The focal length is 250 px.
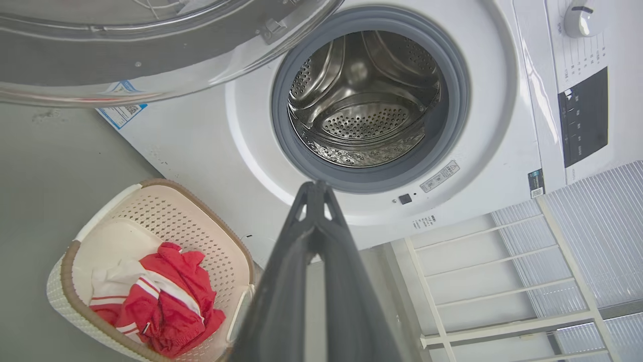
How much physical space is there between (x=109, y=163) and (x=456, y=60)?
68.1 centimetres

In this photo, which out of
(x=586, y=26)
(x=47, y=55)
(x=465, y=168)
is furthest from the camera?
(x=465, y=168)

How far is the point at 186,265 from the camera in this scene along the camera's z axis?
49.4cm

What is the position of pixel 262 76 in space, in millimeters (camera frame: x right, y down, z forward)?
(-100, -169, 428)

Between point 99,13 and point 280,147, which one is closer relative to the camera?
point 99,13

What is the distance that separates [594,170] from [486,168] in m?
0.214

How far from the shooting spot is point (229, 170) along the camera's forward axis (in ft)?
1.740

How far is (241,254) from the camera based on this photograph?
1.754ft

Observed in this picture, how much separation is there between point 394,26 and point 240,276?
21.64 inches

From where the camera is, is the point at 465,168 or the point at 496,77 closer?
the point at 496,77

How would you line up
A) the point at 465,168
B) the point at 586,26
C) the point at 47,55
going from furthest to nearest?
the point at 465,168 > the point at 586,26 > the point at 47,55

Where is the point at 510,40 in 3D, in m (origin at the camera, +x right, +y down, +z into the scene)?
(0.272, -0.190, 0.340)

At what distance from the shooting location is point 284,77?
426 mm

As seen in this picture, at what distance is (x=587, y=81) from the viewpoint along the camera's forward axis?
0.364 m

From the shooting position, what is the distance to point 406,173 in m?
0.503

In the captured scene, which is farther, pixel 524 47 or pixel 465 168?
pixel 465 168

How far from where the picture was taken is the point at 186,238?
1.734ft

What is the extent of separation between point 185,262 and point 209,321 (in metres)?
0.131

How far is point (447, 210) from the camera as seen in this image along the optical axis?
517 millimetres

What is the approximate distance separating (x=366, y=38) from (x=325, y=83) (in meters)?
0.178

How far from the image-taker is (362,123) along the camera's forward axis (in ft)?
2.671

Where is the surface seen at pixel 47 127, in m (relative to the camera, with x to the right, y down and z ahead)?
(-0.506, -0.085, 0.432)

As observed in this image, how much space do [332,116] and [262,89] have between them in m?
0.436
